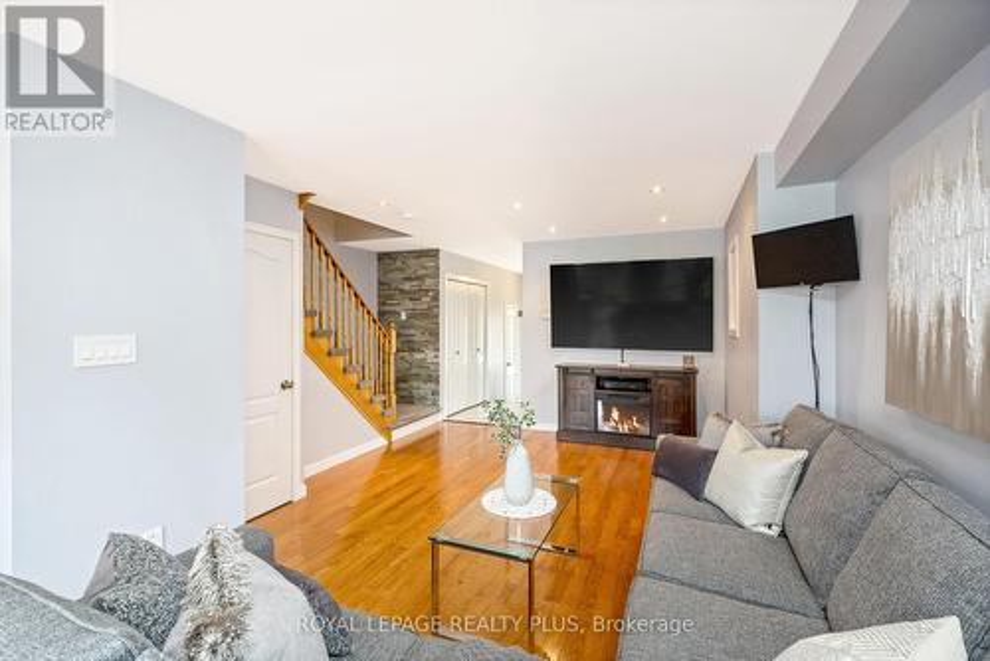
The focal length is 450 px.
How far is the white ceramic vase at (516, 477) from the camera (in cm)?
231.6
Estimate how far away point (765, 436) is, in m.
2.37
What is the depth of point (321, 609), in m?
1.21
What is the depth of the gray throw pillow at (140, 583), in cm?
92.0
